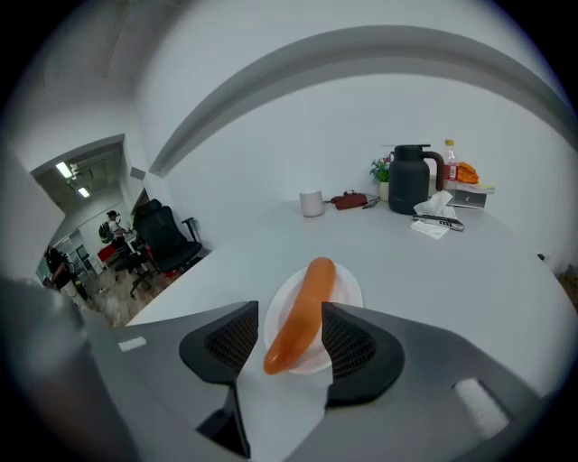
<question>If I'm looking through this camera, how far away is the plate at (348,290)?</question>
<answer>18.8 cm</answer>
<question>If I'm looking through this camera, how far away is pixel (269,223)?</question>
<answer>52.9 cm</answer>
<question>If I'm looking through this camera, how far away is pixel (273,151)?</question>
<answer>66.2 cm</answer>
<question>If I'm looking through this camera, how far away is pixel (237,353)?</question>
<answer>6.5 cm</answer>
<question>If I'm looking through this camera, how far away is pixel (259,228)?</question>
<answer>49.8 cm</answer>
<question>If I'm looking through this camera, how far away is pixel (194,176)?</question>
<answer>99.9 cm</answer>
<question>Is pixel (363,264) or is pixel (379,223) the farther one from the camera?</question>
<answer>Pixel (379,223)</answer>
